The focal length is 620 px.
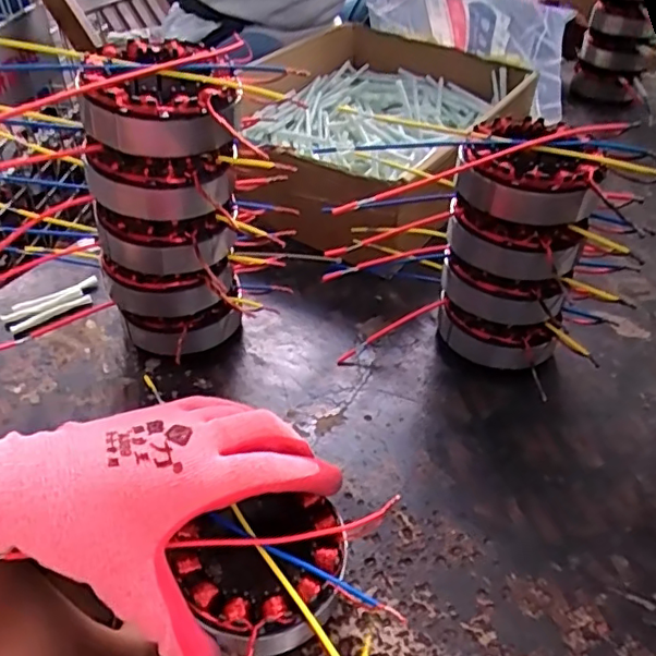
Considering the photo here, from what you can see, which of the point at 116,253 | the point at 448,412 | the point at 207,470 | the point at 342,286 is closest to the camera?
the point at 207,470

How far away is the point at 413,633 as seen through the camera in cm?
30.9

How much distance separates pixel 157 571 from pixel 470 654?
0.157 meters

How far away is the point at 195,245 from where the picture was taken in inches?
14.57

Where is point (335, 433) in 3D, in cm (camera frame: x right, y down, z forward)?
(0.5, 6.8, 40.0)

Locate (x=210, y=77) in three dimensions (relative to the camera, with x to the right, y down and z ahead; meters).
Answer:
(-0.063, -0.135, 0.334)

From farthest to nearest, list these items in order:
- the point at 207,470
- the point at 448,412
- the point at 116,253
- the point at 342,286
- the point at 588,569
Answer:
the point at 342,286 → the point at 448,412 → the point at 116,253 → the point at 588,569 → the point at 207,470

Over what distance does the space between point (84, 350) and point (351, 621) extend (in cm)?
26.4

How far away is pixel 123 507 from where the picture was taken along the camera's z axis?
0.865 ft

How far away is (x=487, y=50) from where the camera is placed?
702 millimetres

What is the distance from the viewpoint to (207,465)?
284 millimetres

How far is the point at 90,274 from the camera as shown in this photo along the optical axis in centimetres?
49.7

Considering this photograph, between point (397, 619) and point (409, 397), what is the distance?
15.2 cm

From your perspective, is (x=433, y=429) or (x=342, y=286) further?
(x=342, y=286)

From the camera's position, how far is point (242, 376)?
0.438 metres

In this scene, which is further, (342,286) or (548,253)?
(342,286)

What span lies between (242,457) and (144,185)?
0.159 m

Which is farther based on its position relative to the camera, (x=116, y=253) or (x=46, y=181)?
(x=46, y=181)

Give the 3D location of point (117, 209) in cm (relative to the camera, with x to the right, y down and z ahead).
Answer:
(-12.1, -6.8, 35.5)

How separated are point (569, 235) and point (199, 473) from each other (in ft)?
0.841

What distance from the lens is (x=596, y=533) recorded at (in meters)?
0.353

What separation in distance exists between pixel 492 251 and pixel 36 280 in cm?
35.4

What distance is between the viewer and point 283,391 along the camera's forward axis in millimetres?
425
